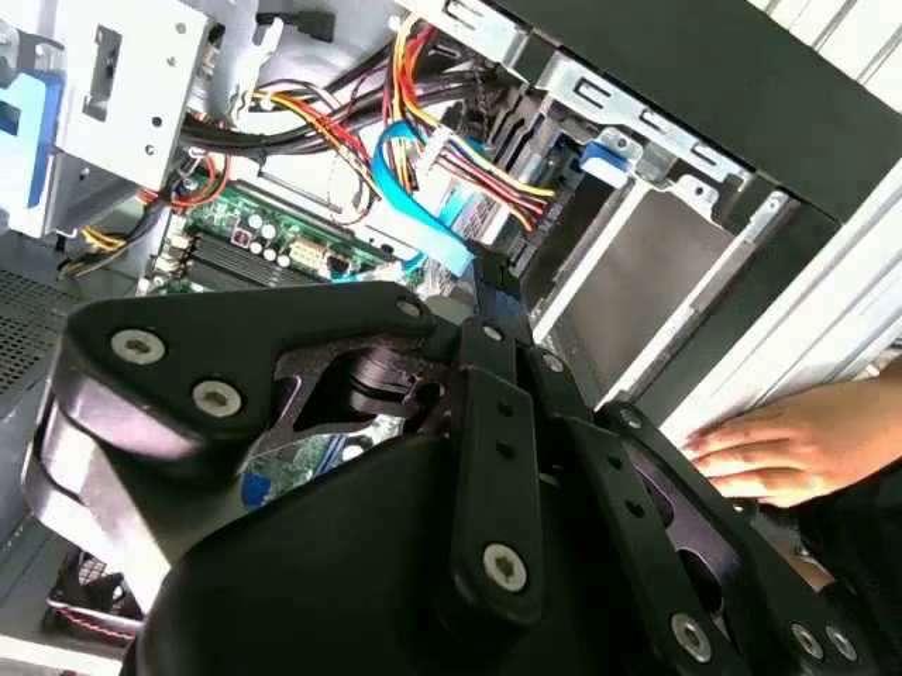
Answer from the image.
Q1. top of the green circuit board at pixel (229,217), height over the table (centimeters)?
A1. 2.0 cm

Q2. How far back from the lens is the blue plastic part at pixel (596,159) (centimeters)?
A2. 19.1 cm

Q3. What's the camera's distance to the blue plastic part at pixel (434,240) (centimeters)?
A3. 16.4 cm

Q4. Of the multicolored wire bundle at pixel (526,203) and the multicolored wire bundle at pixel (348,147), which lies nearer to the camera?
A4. the multicolored wire bundle at pixel (526,203)

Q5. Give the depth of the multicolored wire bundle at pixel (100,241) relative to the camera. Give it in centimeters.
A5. 30.4 cm

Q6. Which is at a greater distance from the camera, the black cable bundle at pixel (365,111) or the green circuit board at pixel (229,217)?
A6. the green circuit board

